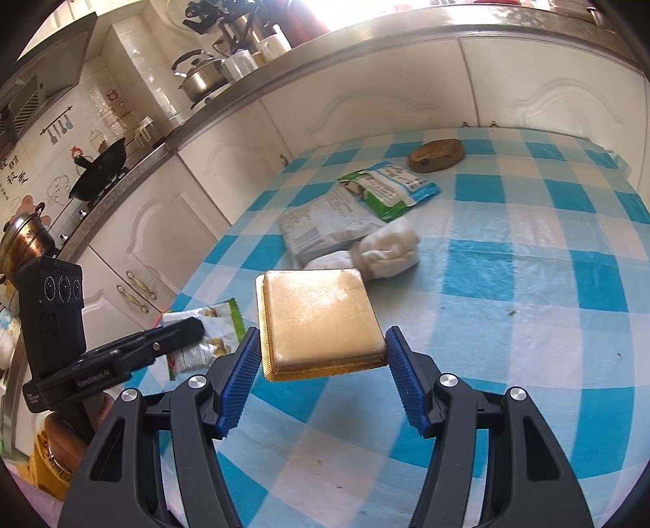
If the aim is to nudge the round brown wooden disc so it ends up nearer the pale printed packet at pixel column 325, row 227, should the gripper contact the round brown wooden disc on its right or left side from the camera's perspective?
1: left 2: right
2
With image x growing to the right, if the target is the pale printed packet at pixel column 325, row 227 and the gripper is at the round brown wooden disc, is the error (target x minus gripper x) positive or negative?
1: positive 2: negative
2
